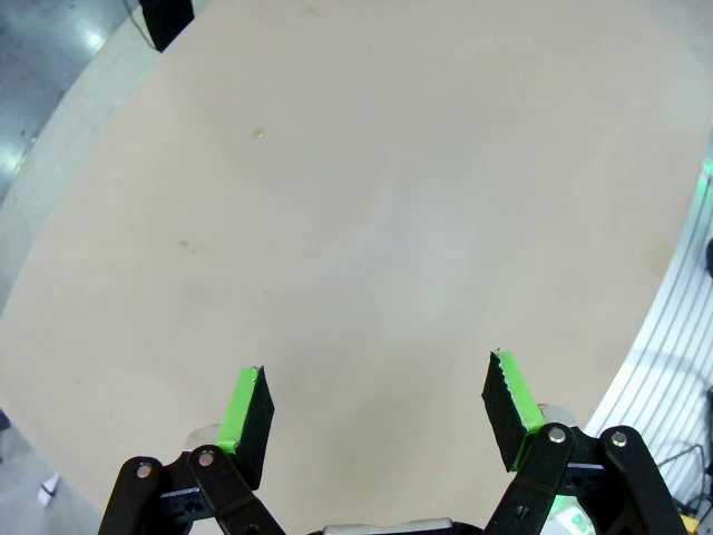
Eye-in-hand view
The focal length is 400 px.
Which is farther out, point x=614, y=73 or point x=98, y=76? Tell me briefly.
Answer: It's point x=98, y=76.
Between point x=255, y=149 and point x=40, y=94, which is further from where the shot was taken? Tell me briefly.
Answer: It would be point x=40, y=94.
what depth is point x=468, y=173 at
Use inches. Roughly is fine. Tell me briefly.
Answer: 15 in from the camera.
